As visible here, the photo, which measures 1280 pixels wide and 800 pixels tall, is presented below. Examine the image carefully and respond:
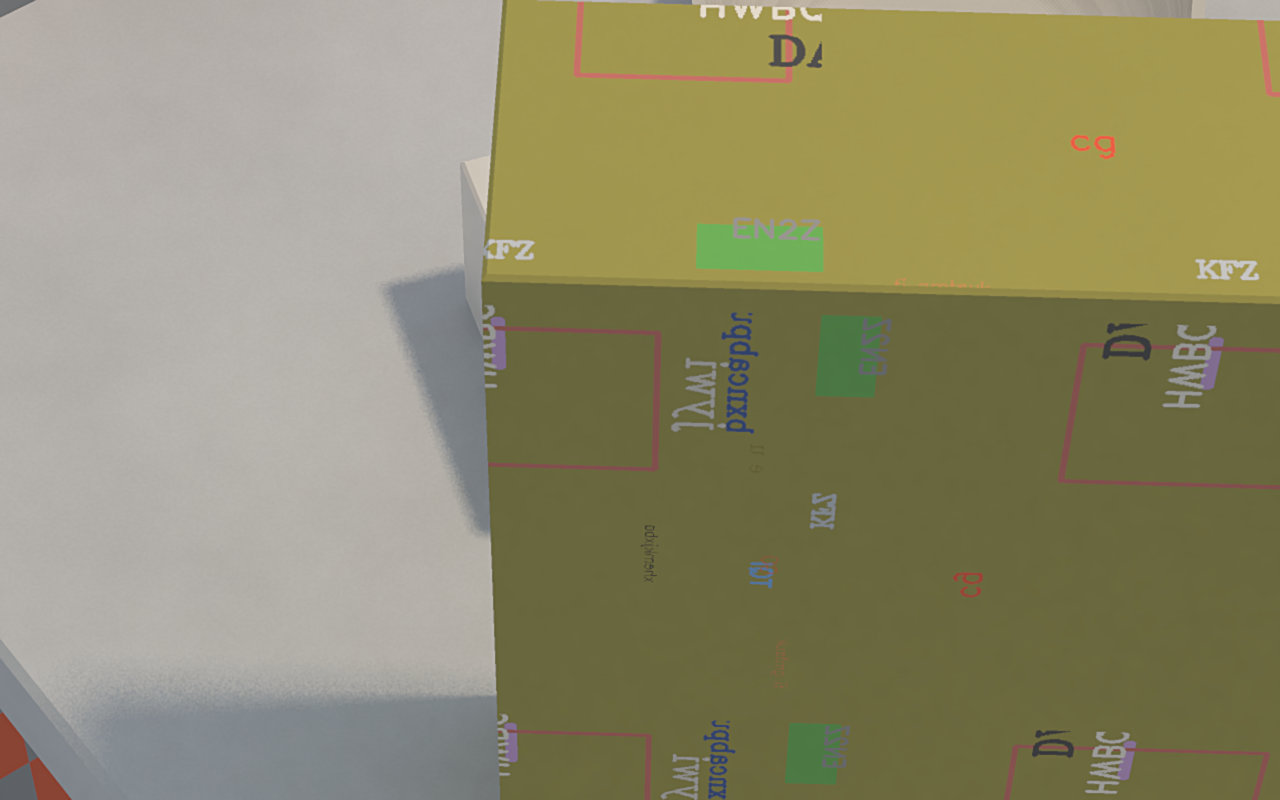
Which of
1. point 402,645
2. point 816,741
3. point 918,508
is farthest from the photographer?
point 402,645

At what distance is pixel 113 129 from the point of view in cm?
80.4

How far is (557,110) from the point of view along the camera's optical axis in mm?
537

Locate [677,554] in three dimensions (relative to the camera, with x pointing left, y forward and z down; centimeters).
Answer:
(-0.6, 56.6, 2.5)

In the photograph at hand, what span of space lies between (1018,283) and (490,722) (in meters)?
0.22

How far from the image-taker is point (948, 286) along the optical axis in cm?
51.4

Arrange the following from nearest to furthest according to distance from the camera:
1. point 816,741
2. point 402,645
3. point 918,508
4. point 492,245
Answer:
point 492,245, point 918,508, point 816,741, point 402,645

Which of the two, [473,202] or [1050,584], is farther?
[473,202]

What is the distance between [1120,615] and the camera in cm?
57.5

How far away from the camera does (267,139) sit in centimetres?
80.3

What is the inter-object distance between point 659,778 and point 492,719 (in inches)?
3.53

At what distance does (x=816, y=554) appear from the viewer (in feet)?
1.85

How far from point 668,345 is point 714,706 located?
9.7cm

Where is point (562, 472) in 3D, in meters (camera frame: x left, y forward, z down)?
(0.012, 0.550, 0.012)

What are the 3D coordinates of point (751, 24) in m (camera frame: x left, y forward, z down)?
(-0.018, 0.549, -0.060)

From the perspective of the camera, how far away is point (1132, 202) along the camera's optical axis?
1.724 ft

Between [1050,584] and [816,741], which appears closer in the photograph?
[1050,584]

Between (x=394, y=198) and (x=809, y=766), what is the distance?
0.23 meters

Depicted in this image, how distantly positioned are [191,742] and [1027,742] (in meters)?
0.18

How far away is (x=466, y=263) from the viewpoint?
0.76 meters

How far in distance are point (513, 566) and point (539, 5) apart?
3.64 inches

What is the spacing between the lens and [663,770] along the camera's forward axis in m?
0.61
